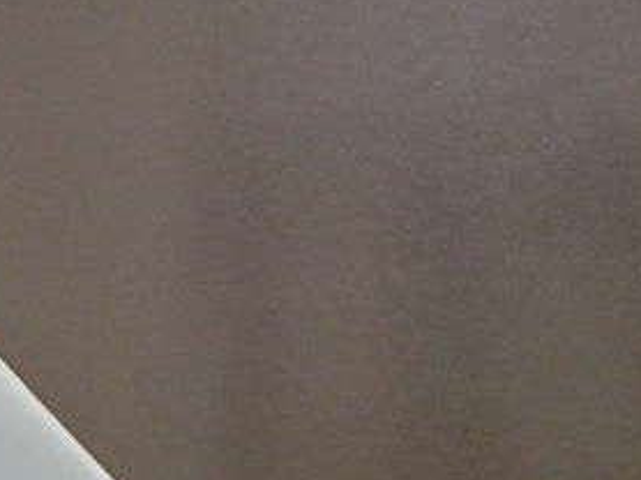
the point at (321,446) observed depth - 7.2 in
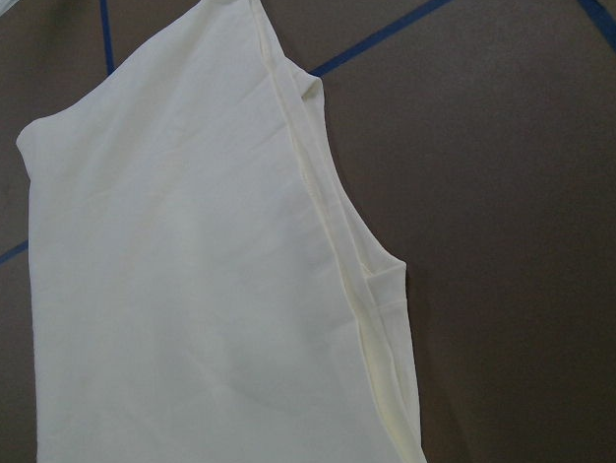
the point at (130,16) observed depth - 20.2 in
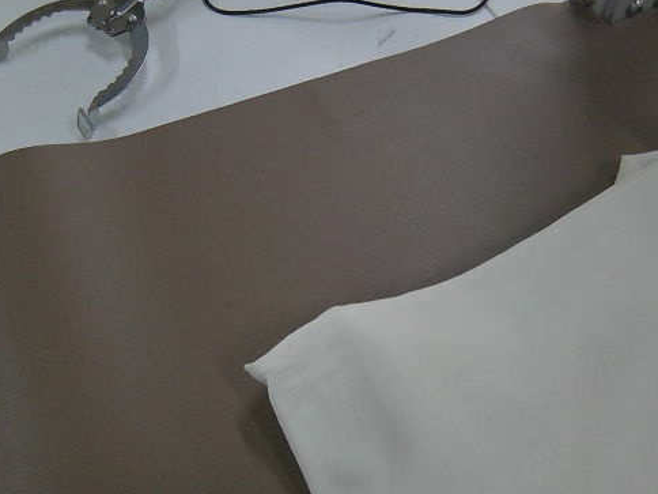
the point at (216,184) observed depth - 12.2 in
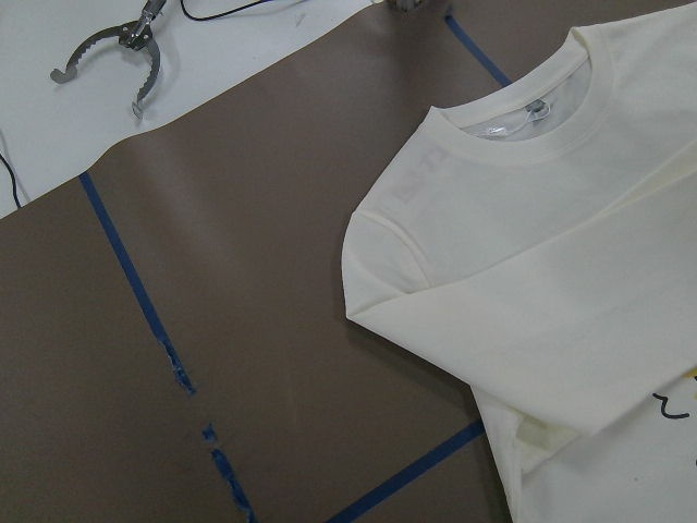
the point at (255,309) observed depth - 17.3 in
